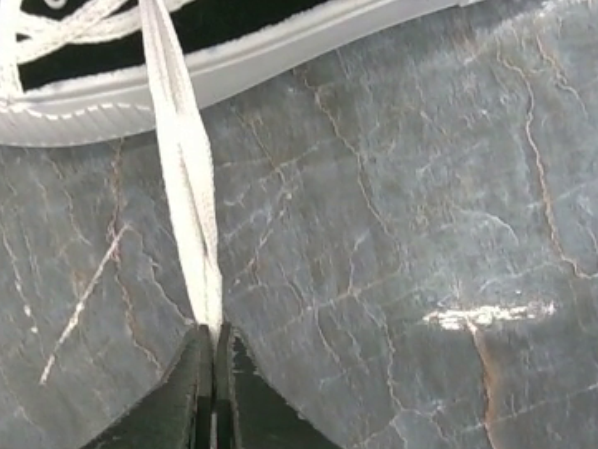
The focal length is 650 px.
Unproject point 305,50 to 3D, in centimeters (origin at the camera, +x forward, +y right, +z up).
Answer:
(18.9, 0.1, 4.9)

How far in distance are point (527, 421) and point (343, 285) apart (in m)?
0.070

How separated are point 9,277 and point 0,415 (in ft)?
0.169

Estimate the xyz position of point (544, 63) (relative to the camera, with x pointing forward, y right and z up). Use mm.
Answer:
(203, 71, 47)

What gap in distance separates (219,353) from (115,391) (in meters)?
0.110

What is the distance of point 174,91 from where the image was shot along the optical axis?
0.483 ft

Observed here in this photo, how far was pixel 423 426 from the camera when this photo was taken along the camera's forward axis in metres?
0.209

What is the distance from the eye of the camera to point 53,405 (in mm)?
223

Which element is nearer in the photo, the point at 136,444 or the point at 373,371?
the point at 136,444

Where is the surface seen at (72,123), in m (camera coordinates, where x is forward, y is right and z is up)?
(0.193, -0.069, 0.031)

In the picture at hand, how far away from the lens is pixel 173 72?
0.146 meters

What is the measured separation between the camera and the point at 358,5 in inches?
6.74

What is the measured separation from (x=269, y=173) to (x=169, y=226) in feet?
0.124

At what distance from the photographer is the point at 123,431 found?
0.086 meters

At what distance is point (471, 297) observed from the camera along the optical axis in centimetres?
20.7

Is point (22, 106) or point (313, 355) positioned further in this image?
point (313, 355)

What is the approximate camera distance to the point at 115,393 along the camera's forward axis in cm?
22.0

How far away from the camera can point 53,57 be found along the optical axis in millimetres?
179

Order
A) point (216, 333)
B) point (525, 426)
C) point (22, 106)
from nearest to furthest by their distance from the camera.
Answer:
point (216, 333) → point (22, 106) → point (525, 426)

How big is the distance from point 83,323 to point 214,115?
0.086 m

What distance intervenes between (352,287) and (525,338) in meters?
0.054

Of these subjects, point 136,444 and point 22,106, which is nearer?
point 136,444

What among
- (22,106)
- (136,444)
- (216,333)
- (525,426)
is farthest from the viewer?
(525,426)
